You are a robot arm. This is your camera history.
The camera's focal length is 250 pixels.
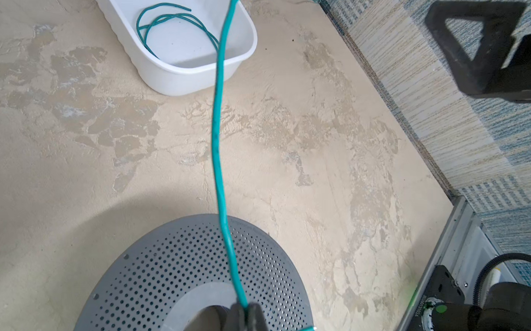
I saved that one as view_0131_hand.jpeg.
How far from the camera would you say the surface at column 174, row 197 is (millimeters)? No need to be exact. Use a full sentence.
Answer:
The surface at column 174, row 197 sits 278 mm from the camera.
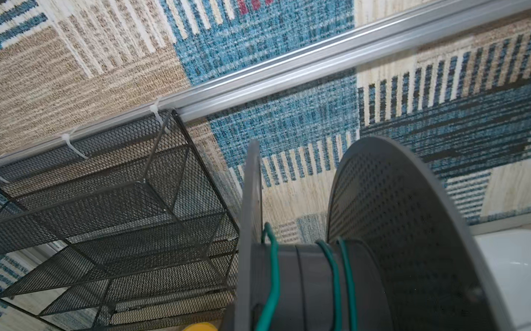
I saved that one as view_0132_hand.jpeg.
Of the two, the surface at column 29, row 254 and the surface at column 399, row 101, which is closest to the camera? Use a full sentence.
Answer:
Of the two, the surface at column 29, row 254 and the surface at column 399, row 101, the one nearest the camera is the surface at column 399, row 101.
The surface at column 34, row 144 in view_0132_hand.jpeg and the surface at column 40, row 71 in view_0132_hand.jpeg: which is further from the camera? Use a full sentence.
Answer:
Of the surface at column 34, row 144 in view_0132_hand.jpeg and the surface at column 40, row 71 in view_0132_hand.jpeg, the one with the larger depth is the surface at column 34, row 144 in view_0132_hand.jpeg.
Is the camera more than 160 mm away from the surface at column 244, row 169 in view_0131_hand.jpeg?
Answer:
yep
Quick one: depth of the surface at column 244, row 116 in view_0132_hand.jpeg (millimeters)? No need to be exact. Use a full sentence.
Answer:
The estimated depth of the surface at column 244, row 116 in view_0132_hand.jpeg from the camera is 366 mm.
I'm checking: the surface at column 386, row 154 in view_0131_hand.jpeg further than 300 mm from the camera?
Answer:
yep
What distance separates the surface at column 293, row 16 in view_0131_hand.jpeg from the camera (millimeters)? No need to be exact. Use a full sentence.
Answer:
The surface at column 293, row 16 in view_0131_hand.jpeg appears at a camera distance of 514 mm.
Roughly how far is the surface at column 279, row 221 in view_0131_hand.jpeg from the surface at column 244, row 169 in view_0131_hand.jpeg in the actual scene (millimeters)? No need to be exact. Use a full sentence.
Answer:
The distance separating the surface at column 279, row 221 in view_0131_hand.jpeg and the surface at column 244, row 169 in view_0131_hand.jpeg is roughly 81 mm.
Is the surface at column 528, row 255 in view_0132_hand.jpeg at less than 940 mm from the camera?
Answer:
yep
